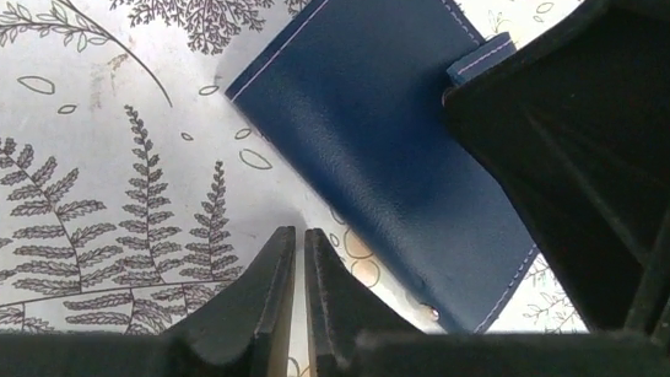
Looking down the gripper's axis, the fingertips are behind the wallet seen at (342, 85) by 3 centimetres.
